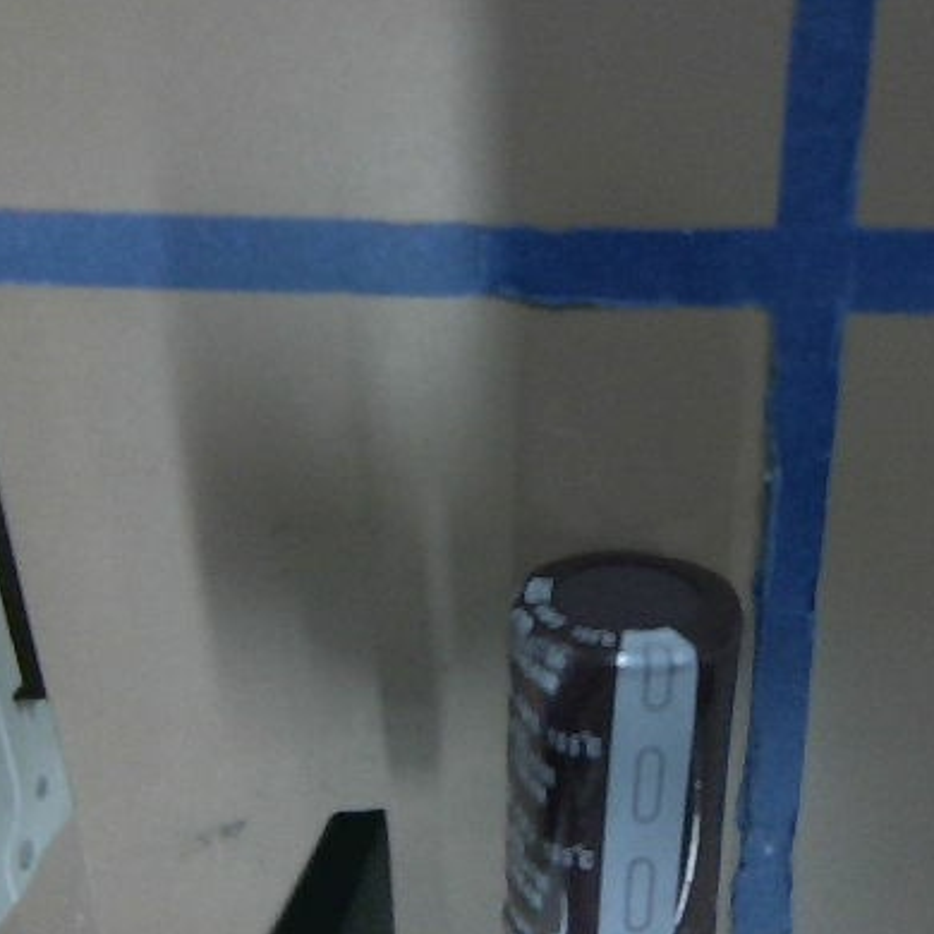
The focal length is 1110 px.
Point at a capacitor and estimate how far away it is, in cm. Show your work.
Position in the image: (626, 640)
Edge pixels: (509, 772), (725, 777)
Apparent size = √((725 − 509)² + (777 − 772)²) = 216 px
Actual size ≈ 2.8 cm
Distance from the camera = focal length × actual size / apparent size = 1110 × 2.8 / 216 = 14.4 cm
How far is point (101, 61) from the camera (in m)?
0.138
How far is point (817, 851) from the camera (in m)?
0.172
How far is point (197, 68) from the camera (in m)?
0.138
